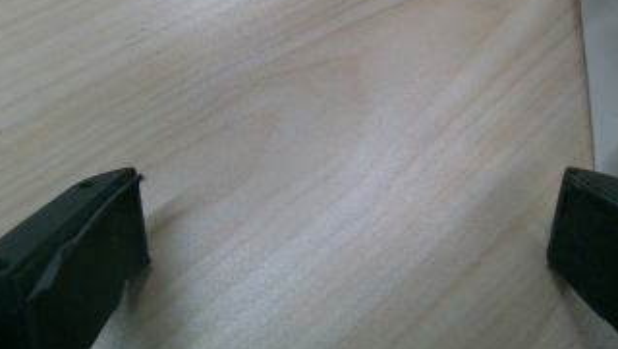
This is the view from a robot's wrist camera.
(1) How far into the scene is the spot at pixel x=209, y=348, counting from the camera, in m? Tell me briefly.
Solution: 0.094 meters from the camera.
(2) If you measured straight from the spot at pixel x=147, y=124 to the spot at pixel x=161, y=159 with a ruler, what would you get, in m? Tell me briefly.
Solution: About 0.012 meters, straight-line.
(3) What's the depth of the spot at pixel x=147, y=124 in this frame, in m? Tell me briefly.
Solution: 0.116 meters from the camera.
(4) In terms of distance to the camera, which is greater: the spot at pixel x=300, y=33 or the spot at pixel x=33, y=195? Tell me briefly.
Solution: the spot at pixel x=300, y=33
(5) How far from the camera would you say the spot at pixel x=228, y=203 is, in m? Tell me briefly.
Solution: Roughly 0.107 meters.
